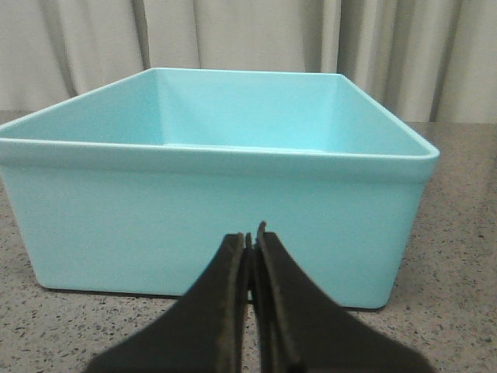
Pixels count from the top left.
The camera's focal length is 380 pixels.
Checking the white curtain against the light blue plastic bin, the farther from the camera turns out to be the white curtain.
